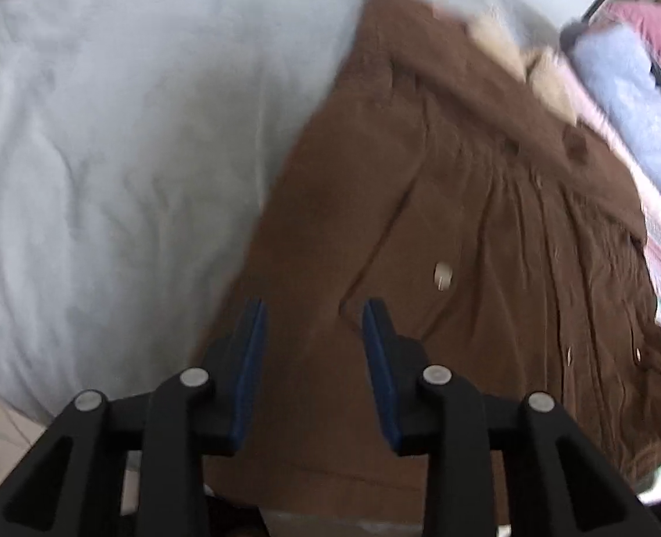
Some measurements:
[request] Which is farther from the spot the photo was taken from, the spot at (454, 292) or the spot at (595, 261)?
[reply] spot at (595, 261)
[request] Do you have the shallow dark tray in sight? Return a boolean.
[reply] False
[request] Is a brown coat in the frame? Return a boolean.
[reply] True
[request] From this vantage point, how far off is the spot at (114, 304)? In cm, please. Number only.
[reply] 17.4
